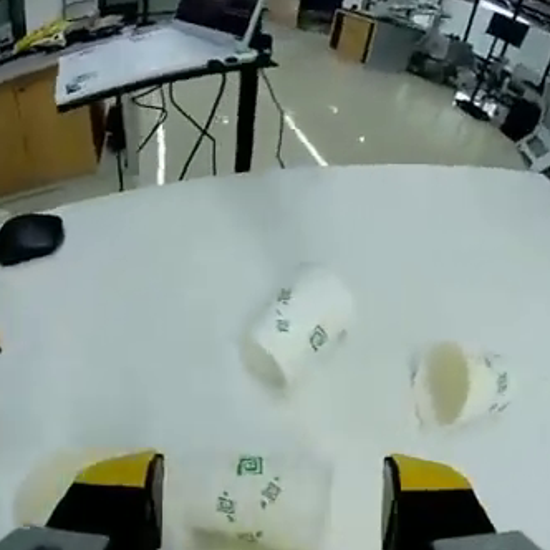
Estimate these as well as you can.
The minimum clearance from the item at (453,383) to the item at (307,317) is 74 millimeters.
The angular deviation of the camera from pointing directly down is 41 deg.
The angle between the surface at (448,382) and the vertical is 6 deg.
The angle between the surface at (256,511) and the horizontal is 25 deg.
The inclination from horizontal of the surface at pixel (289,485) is 11 deg.
